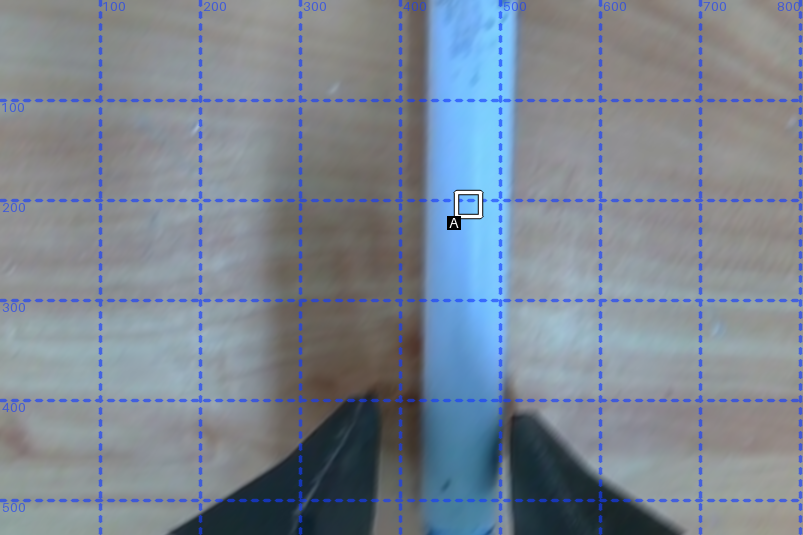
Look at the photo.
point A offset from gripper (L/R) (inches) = right by 0.2
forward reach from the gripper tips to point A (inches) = 0.7
